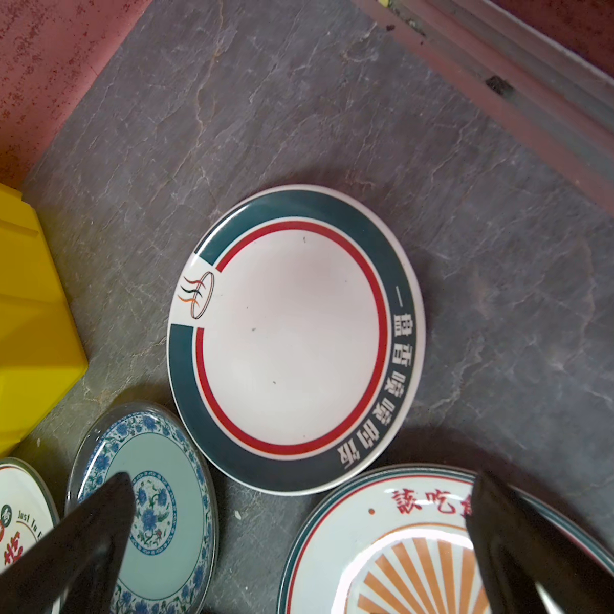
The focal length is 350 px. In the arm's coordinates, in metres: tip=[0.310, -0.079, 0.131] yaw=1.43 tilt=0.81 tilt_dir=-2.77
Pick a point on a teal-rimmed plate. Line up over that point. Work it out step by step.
Teal-rimmed plate: pixel (290, 341)
Where the gripper would land: (381, 438)
Gap right in the picture ≈ -0.063 m
Gap up in the picture ≈ 0.053 m
Picture right, in the arm's axes = (cos(yaw), sin(yaw)) = (cos(1.43), sin(1.43)) = (0.140, 0.990)
Picture up, in the arm's axes = (-sin(yaw), cos(yaw)) = (-0.990, 0.140)
Move = gap right * picture right + gap up * picture up = -0.063 * (0.140, 0.990) + 0.053 * (-0.990, 0.140) = (-0.061, -0.055) m
New position = tip + move = (0.310, -0.079) + (-0.061, -0.055) = (0.249, -0.134) m
Distance to move = sqrt((-0.061)^2 + (-0.055)^2) = 0.082 m
Lined up already (within 0.02 m)? 0.082 >= 0.02, so no
